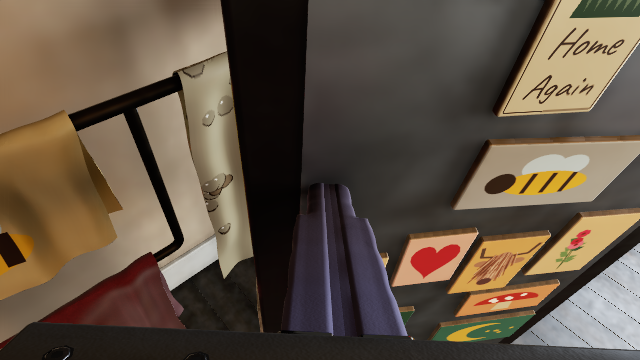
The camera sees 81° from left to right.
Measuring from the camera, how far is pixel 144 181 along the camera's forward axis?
3.912 feet

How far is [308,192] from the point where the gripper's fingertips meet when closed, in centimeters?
1.9

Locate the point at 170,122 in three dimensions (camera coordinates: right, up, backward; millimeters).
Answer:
(-447, 172, -1129)

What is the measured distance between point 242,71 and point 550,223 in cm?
24.5

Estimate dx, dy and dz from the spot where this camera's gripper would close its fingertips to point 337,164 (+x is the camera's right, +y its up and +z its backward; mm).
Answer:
(5, 21, 14)

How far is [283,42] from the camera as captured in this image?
5.56 inches

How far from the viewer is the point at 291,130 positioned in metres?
0.17

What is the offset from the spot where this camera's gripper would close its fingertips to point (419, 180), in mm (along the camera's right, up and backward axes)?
(52, 13, -6)

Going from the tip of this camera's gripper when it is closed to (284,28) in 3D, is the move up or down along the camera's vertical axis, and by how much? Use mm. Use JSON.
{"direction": "up", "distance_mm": 68}

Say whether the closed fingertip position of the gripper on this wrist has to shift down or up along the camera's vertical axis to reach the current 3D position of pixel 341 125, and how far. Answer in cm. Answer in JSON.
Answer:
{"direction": "up", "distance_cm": 3.8}

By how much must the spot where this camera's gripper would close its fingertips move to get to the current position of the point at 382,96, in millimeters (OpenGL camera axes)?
(23, 50, 42)

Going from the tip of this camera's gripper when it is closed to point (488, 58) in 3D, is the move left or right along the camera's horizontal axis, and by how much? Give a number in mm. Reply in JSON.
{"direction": "right", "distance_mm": 67}

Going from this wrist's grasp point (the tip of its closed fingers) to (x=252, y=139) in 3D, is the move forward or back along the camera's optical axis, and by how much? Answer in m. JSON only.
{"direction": "back", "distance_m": 0.033}

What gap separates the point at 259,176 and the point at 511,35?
12.9 centimetres

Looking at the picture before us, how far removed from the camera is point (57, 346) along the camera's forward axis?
0.224ft

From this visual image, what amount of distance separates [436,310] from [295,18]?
327mm

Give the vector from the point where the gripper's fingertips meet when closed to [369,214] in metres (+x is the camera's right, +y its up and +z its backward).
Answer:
(0.026, -0.008, -0.024)

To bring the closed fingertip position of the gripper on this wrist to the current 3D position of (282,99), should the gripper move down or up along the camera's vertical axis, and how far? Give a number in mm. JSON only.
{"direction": "up", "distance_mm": 48}

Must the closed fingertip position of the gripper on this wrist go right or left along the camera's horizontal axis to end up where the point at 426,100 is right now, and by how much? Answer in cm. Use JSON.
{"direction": "right", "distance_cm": 4.4}

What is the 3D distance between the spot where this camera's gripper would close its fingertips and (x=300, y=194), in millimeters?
16
